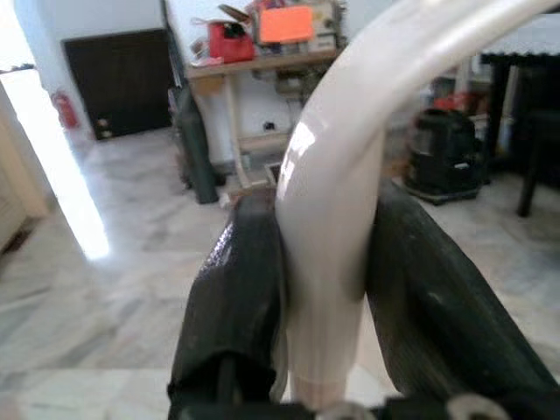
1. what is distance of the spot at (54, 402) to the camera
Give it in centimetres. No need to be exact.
It's about 99cm away.
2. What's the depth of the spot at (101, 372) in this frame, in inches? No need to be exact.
Its depth is about 42in.
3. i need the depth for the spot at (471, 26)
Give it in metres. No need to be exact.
Its depth is about 0.09m.
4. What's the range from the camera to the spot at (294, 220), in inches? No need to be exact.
The camera is 3in from the spot at (294, 220).
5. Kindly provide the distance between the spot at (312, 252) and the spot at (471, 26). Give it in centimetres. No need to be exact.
Around 7cm, point to point.
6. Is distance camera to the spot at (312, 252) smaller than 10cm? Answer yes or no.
Yes
